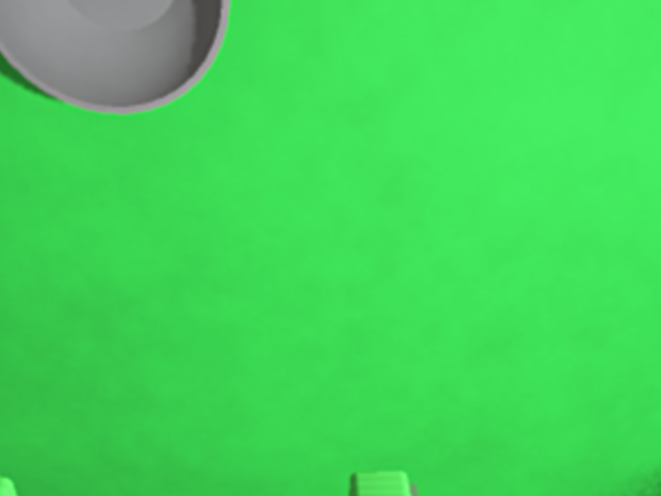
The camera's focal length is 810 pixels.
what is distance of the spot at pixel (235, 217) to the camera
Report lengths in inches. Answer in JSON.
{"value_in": 17.2}

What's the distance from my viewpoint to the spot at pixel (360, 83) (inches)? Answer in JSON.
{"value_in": 15.8}

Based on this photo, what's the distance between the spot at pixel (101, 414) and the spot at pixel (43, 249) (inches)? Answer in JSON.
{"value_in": 4.9}

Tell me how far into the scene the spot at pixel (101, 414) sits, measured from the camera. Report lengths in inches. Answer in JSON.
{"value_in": 20.1}

